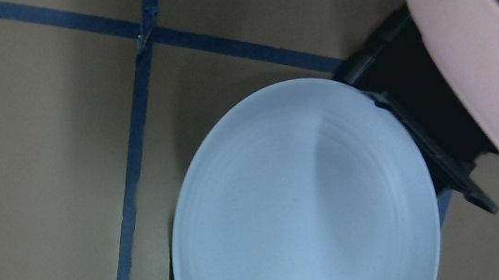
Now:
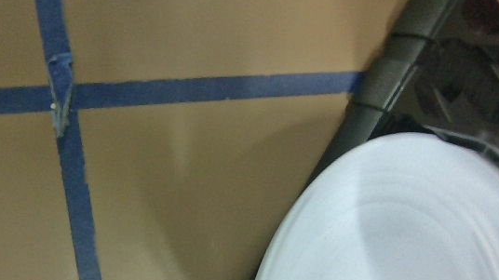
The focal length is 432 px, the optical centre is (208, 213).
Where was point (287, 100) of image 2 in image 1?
[288, 67]
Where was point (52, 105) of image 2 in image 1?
[139, 36]
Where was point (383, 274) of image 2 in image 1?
[327, 199]
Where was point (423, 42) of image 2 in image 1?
[384, 45]
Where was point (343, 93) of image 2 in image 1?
[329, 72]
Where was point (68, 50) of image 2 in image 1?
[156, 5]
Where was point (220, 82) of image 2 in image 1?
[244, 45]
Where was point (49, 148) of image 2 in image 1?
[131, 61]
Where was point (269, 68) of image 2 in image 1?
[279, 43]
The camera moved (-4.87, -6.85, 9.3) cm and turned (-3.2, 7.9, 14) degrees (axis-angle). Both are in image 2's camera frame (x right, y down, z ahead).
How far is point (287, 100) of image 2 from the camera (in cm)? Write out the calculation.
In image 1: (288, 67)
Lens distortion: small
Corrected for the turn = (288, 67) rotated by (3.2, -7.9, -14) degrees = (188, 33)
Shift in x = 188 - 287 = -99 px
Pixels from centre = 188 - 208 = -20 px
Depth = (focal length * move right - pixels from centre * move ahead) / shift = (432 * (-4.87) - (-20) * 9.3) / (-99) = (-2103.84 - (-186)) / (-99) = -1917.84 / (-99) = 19.4 cm
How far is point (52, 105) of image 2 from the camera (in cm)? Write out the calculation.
In image 1: (139, 36)
Lens distortion: small
Corrected for the turn = (139, 36) rotated by (3.2, -7.9, -14) degrees = (27, 31)
Shift in y = 31 - 105 = -74 px
Pixels from centre = 31 - 213 = -182 px
Depth = (focal length * move down - pixels from centre * move ahead) / shift = (432 * (-6.85) - (-182) * 9.3) / (-74) = (-2959.2 - (-1692.6)) / (-74) = -1266.6 / (-74) = 17.1 cm
